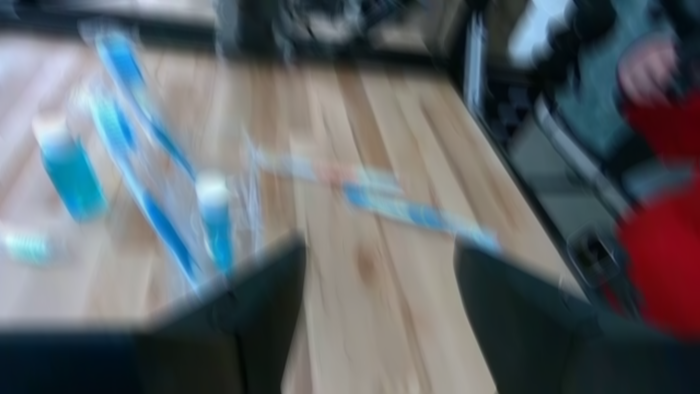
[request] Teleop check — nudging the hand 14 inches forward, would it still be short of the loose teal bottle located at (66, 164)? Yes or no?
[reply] no
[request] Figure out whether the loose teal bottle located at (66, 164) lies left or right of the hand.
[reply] left
